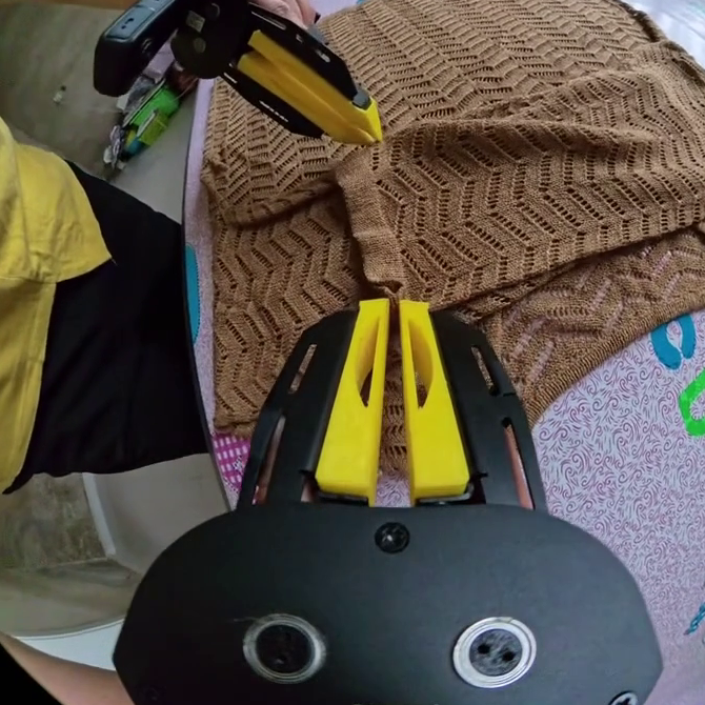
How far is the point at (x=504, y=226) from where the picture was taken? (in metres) Roughly 0.15 metres
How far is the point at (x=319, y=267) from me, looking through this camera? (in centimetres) Roughly 19 centimetres
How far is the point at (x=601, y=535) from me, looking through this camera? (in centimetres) Roughly 11 centimetres
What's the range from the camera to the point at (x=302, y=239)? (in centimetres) Roughly 20 centimetres
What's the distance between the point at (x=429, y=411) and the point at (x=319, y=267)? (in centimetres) Roughly 14 centimetres
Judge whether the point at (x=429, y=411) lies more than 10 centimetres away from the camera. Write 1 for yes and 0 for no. 0
